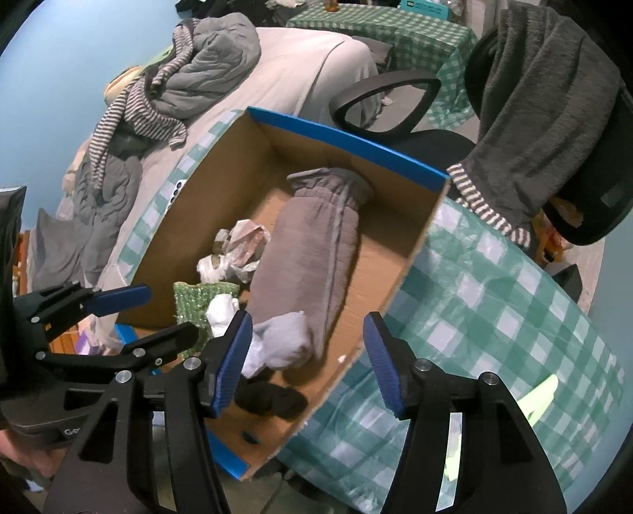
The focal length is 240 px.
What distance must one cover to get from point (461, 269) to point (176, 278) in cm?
34.3

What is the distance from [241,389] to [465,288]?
0.885 feet

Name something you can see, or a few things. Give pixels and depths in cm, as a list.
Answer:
- green checked cloth [494, 297]: 21.4 cm

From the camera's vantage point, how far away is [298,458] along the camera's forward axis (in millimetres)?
228

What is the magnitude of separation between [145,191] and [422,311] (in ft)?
3.414

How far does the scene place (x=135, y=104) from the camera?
66.2 cm

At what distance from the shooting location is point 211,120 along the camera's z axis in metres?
0.802

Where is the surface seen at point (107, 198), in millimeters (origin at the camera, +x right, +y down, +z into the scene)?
(-865, -251, 780)

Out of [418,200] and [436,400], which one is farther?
[418,200]

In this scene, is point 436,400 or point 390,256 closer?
point 436,400

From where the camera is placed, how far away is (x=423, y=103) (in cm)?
48.0

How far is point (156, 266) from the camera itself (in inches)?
9.72

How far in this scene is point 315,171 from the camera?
23.6 centimetres

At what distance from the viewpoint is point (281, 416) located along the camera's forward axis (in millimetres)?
235

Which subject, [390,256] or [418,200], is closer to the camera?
[418,200]

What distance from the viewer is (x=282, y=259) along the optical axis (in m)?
0.243

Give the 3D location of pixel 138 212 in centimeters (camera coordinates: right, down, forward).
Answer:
(-67.9, -17.6, 81.1)

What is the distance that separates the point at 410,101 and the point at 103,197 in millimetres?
1641
